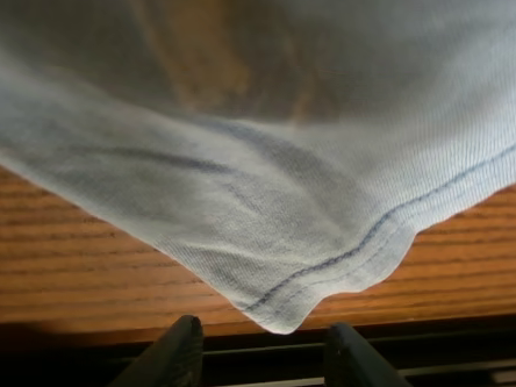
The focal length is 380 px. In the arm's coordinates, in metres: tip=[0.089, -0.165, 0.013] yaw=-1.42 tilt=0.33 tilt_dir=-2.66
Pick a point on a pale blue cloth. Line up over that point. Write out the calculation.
Pale blue cloth: pixel (467, 84)
Spot straight below the gripper: (256, 270)
Offset right in the picture ≈ 0.045 m
Offset up in the picture ≈ 0.054 m
Picture right, in the arm's axes = (cos(yaw), sin(yaw)) = (cos(-1.42), sin(-1.42)) = (0.150, -0.989)
Picture up, in the arm's axes = (-sin(yaw), cos(yaw)) = (0.989, 0.150)
Move = offset right × picture right + offset up × picture up = 0.045 × (0.150, -0.989) + 0.054 × (0.989, 0.150) = (0.060, -0.036) m
Target = tip + move = (0.089, -0.165) + (0.060, -0.036) = (0.149, -0.201) m
Length of the move = √(0.060² + (-0.036)²) = 0.070 m
Lined up to begin with (within 0.02 m)? 0.070 ≥ 0.02, so no
